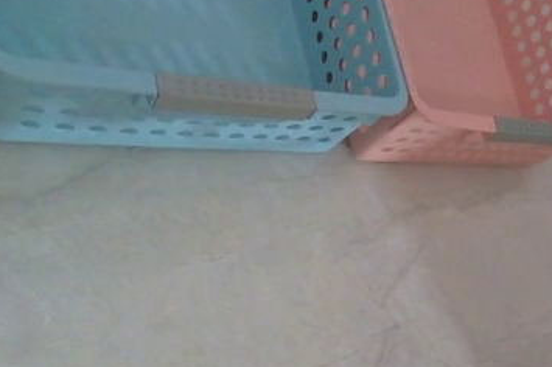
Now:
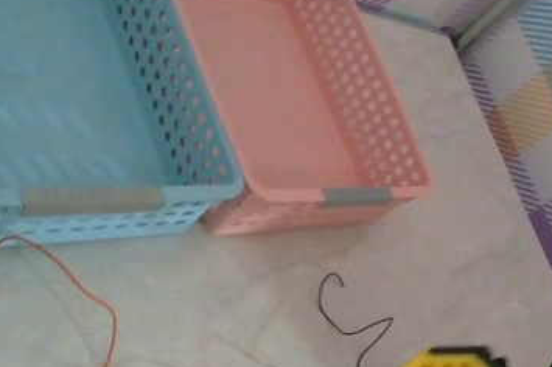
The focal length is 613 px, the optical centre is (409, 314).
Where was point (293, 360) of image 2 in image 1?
[429, 316]
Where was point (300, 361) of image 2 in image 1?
[437, 319]
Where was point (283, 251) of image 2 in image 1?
[431, 187]
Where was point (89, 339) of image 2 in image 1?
[212, 265]
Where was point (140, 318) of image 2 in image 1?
[269, 247]
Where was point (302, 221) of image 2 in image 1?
[457, 155]
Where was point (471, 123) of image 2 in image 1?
out of view
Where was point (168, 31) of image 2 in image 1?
out of view
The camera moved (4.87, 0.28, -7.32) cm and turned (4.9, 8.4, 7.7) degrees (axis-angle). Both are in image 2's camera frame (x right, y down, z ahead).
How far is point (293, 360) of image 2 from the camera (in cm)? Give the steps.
Match in image 1: (429, 316)
Lens distortion: small
Without the rotation = (429, 316) rotated by (-4.9, -8.4, -7.7) degrees = (343, 372)
Shift in x = 343 - 293 = 50 px
Pixels from centre = 343 - 409 = -66 px
Depth = (focal length · move right - pixels from centre · move ahead) / shift = (613 · 4.87 - (-66) · (-7.32)) / 50 = (2985.31 - 483.12) / 50 = 2502.19 / 50 = 50.0 cm
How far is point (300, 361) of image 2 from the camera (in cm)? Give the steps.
Match in image 1: (437, 319)
Lens distortion: small
Without the rotation = (437, 319) rotated by (-4.9, -8.4, -7.7) degrees = (351, 374)
Shift in x = 351 - 300 = 51 px
Pixels from centre = 351 - 409 = -58 px
Depth = (focal length · move right - pixels from centre · move ahead) / shift = (613 · 4.87 - (-58) · (-7.32)) / 51 = (2985.31 - 424.56) / 51 = 2560.75 / 51 = 50.2 cm
